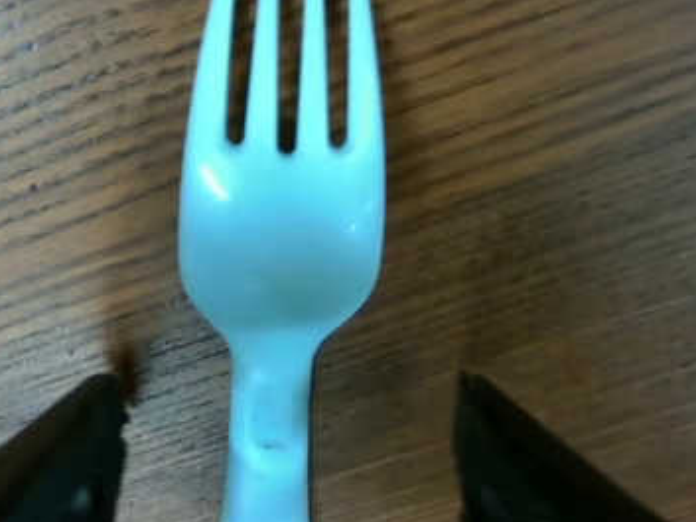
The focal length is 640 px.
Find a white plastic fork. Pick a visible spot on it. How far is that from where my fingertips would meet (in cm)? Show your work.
Where the fingertips would meet: at (286, 404), depth ≈ 9.5 cm
White plastic fork: at (280, 213), depth ≈ 7.8 cm
Ahead = object depth - fingertip depth = 7.8 - 9.5 = -1.7 cm
Right of the fingertips ≈ 0.0 cm
Down from the fingertips ≈ -2.9 cm
Total distance = √(ahead² + right² + down²) = √((-1.7)² + 0.0² + (-2.9)²) = 3.4 cm
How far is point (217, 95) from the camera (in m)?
0.08
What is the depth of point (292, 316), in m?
0.09
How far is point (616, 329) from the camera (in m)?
0.10
